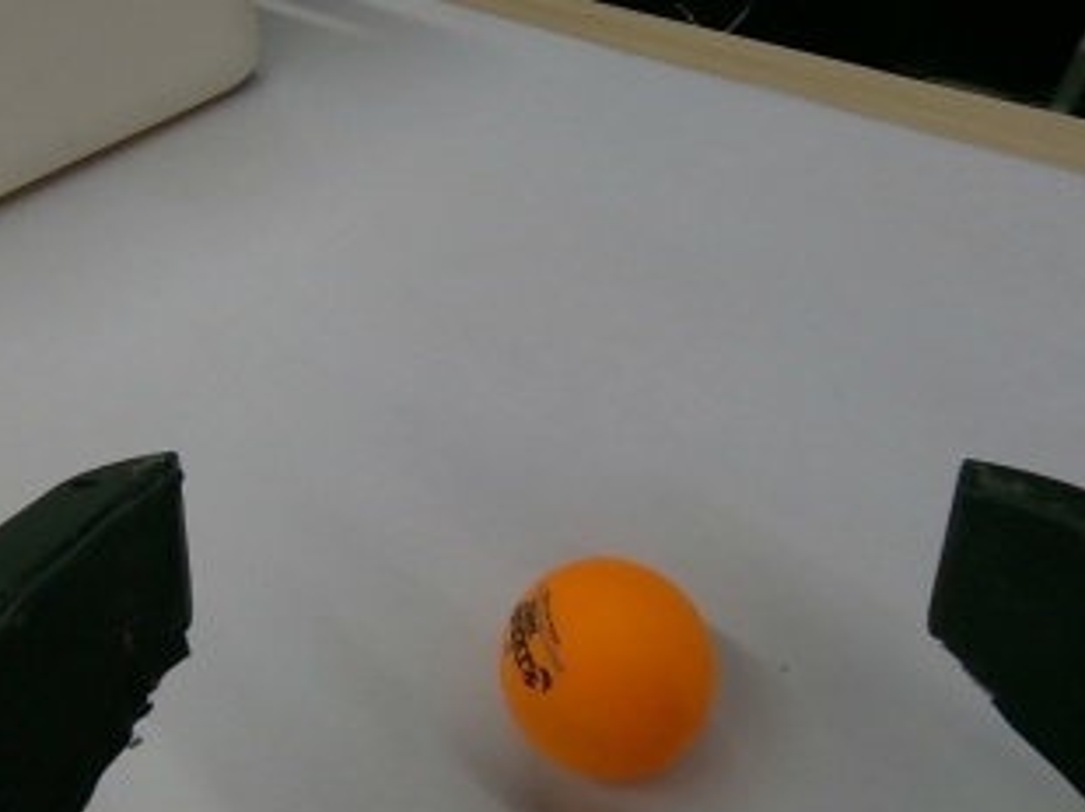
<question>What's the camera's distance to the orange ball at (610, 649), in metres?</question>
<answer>The depth is 0.128 metres.</answer>
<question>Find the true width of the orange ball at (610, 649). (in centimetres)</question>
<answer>Looks like 3.7 centimetres.</answer>
